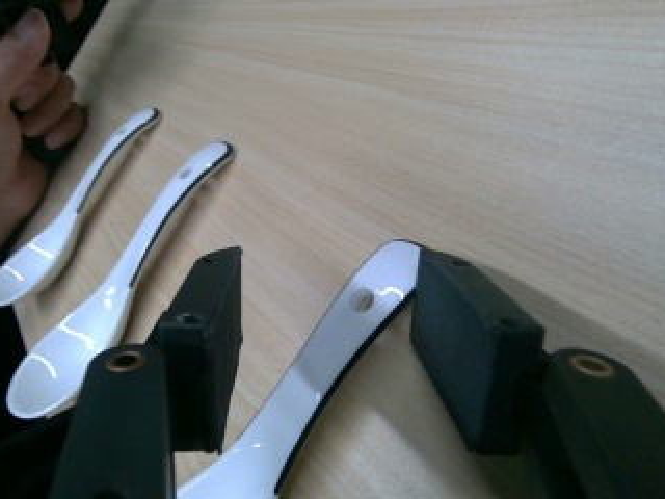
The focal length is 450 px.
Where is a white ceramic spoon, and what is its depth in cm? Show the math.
Position in the image: (46, 379)
Edges: (20, 417), (227, 144)
Size in the image = sqrt((227 - 20)**2 + (417 - 144)**2) = 343 px
Actual size ~ 13.2 cm
Distance = focal length * actual size / size in the image = 450 * 13.2 / 343 = 17.3 cm
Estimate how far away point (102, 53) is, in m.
0.347
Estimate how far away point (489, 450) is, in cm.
7.1
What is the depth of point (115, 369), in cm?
6.8
